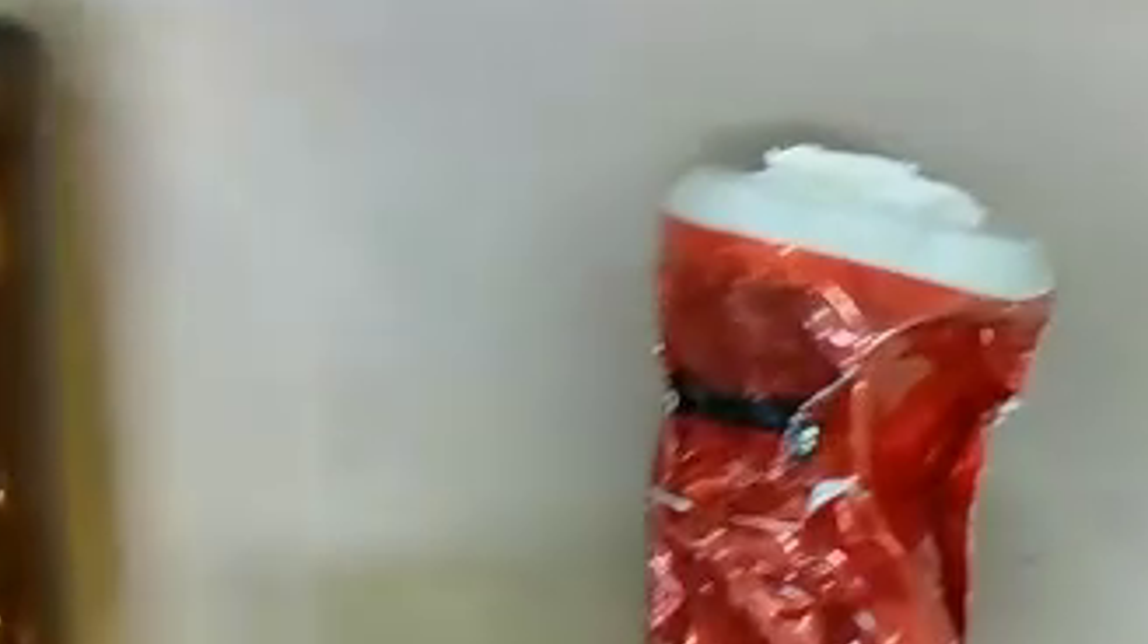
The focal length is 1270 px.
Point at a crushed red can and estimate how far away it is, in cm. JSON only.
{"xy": [848, 327], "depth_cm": 14.7}
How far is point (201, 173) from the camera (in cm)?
17.7
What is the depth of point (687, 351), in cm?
16.0
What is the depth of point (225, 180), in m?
0.177
